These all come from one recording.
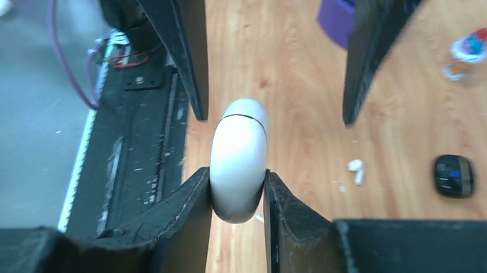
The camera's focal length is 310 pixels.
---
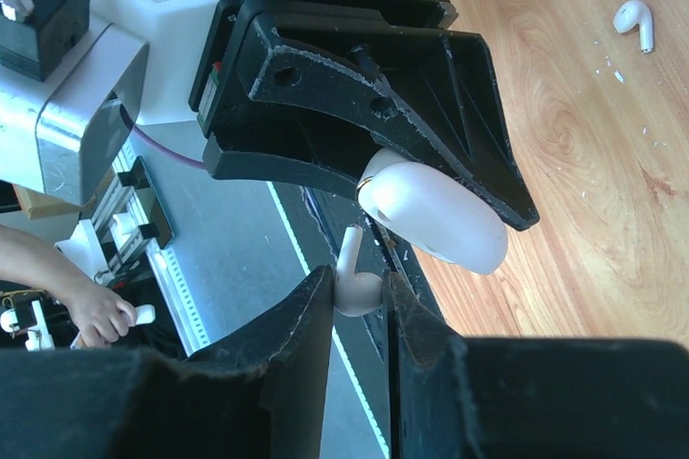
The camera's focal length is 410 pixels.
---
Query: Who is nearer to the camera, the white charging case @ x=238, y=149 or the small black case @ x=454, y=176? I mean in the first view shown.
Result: the white charging case
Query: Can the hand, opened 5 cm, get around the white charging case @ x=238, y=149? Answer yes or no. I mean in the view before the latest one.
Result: yes
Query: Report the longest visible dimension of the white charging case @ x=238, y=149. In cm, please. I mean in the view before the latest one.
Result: approx. 5.4 cm
